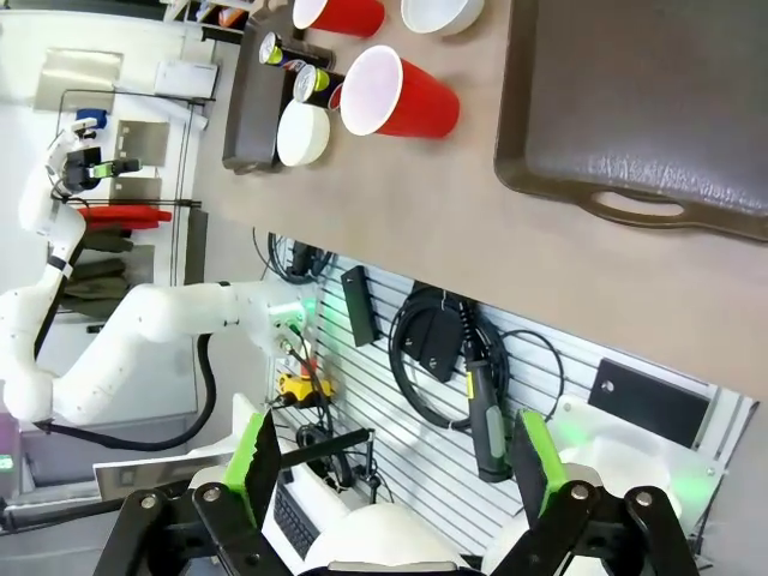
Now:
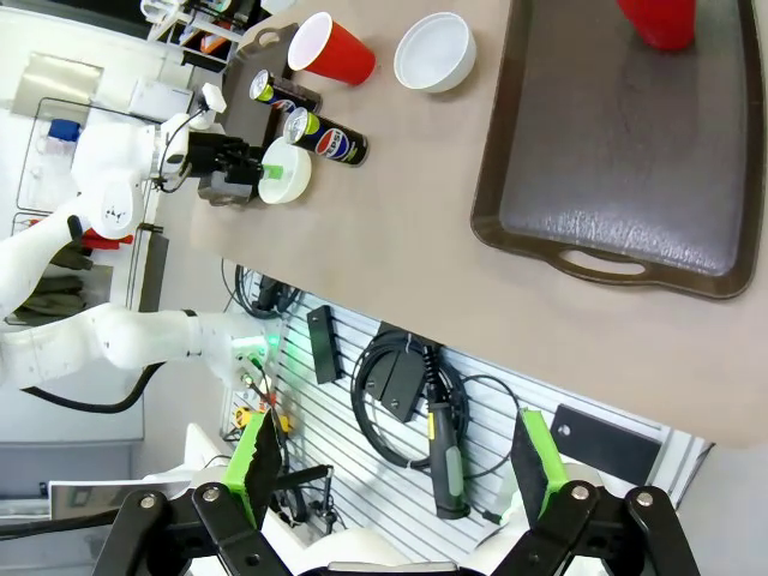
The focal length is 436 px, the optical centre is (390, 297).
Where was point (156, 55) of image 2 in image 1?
[175, 35]
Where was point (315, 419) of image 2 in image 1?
[355, 382]
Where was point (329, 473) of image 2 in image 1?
[370, 437]
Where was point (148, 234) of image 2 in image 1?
[186, 210]
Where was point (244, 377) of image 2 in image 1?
[283, 344]
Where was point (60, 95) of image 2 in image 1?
[83, 85]
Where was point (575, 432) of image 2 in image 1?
[618, 388]
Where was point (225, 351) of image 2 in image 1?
[262, 318]
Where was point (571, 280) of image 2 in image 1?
[605, 224]
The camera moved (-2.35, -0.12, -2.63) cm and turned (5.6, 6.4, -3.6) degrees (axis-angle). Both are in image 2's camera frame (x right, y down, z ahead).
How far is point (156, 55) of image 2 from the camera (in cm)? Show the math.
Same point in image 1: (175, 35)
Lens distortion: too large to triangulate
Estimated depth ≈ 308.8 cm
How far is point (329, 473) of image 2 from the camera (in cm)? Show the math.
Same point in image 1: (370, 437)
Lens distortion: too large to triangulate
Estimated depth ≈ 72.8 cm
